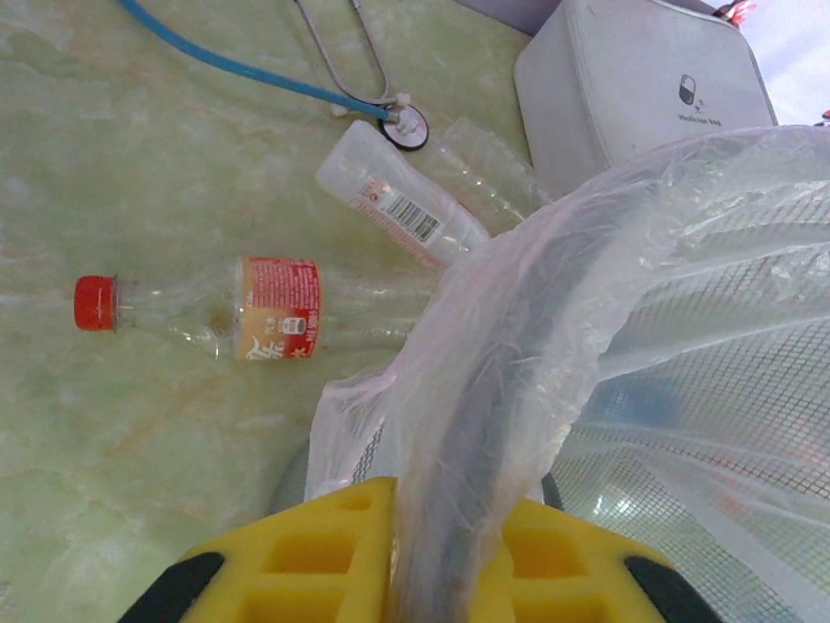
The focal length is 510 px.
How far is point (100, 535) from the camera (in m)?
0.27
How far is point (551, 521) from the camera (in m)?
0.07
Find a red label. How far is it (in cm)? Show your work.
Position in the image: (280, 288)
Edges: (277, 356), (283, 259)
Span in pixels = √((283 − 277)² + (356 − 259)²) = 97 px
Real span ≈ 5.8 cm
Depth = focal length × real span ÷ span in pixels = 510 × 5.8 ÷ 97 = 30.5 cm
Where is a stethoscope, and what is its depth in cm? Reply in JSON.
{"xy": [402, 123], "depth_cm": 42.6}
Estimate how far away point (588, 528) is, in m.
0.07
